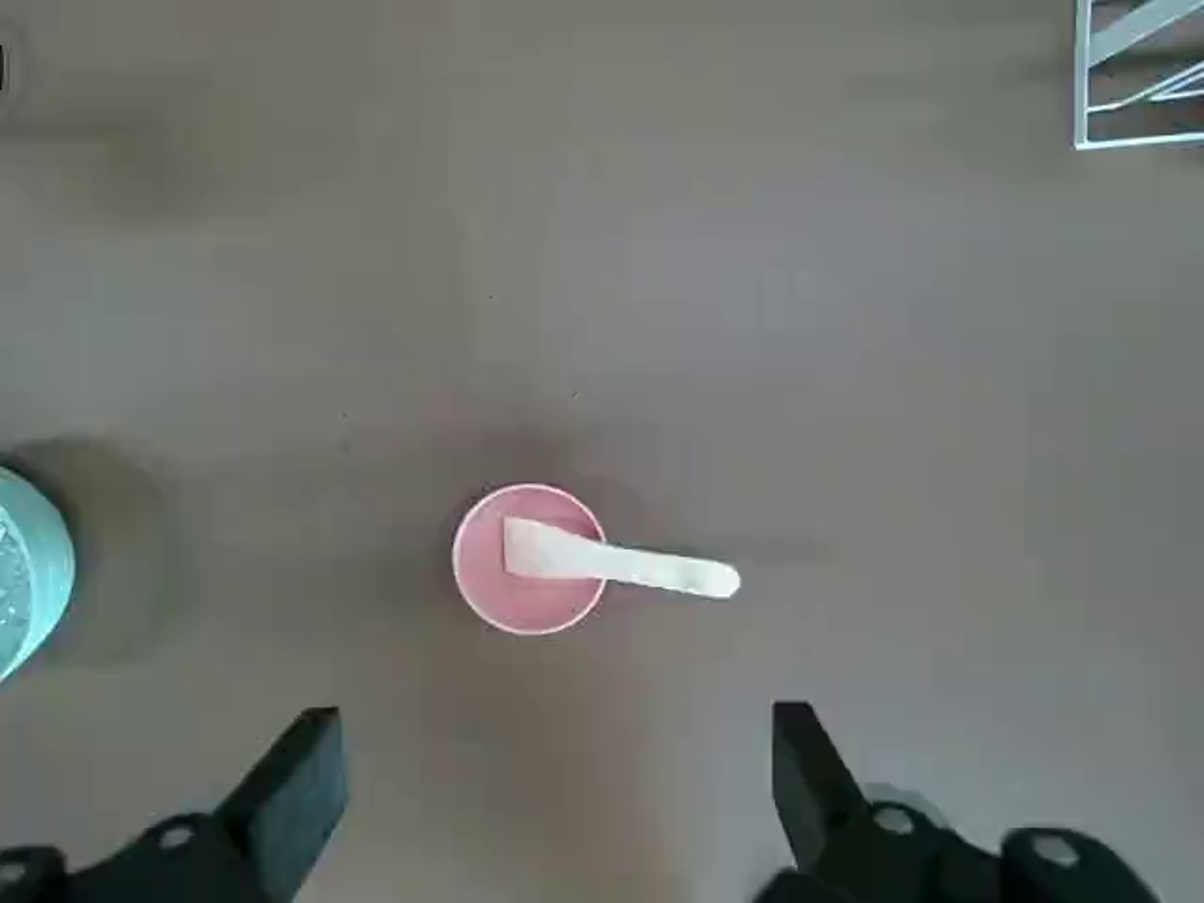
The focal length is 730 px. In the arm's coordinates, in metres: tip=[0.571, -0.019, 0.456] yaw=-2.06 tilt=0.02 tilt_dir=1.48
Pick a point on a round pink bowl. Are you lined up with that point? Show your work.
Round pink bowl: pixel (523, 606)
Where the gripper would land: (608, 452)
Error right in the image ≈ -0.068 m
Error up in the image ≈ -0.119 m
Image right, in the arm's axes = (cos(yaw), sin(yaw)) = (cos(-2.06), sin(-2.06)) = (-0.470, -0.883)
Image up, in the arm's axes = (-sin(yaw), cos(yaw)) = (0.883, -0.470)
Move = error right × image right + error up × image up = -0.068 × (-0.470, -0.883) + (-0.119) × (0.883, -0.470) = (-0.073, 0.116) m
Goal = tip + move = (0.571, -0.019) + (-0.073, 0.116) = (0.498, 0.097) m
Distance to move = √((-0.073)² + 0.116²) = 0.137 m
Lined up (within 0.02 m)? 0.137 ≥ 0.02, so no
